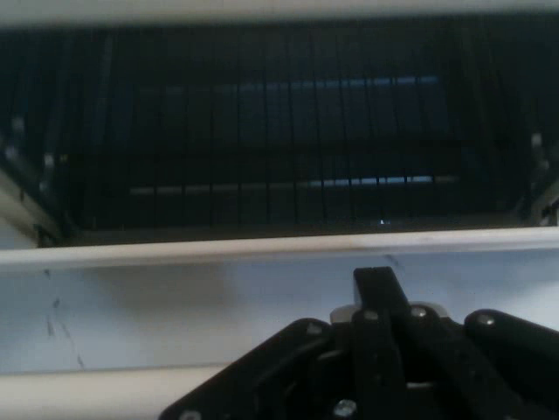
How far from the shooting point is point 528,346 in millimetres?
127

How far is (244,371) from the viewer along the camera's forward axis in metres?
0.115

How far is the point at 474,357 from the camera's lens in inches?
4.34

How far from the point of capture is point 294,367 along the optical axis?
0.122m

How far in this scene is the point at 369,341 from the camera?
118mm

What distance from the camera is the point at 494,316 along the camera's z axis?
0.450ft

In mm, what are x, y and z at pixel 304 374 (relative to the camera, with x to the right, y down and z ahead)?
(6, 39, 126)

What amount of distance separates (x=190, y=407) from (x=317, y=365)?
0.034 metres

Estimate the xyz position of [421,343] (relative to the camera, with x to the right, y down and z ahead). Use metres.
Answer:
(0.032, 0.030, 0.119)

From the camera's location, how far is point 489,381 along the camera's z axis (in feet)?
0.336

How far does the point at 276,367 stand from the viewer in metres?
0.117

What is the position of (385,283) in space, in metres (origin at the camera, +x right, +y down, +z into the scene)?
(0.031, 0.022, 0.157)

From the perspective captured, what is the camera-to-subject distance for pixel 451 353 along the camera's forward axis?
11.2 centimetres
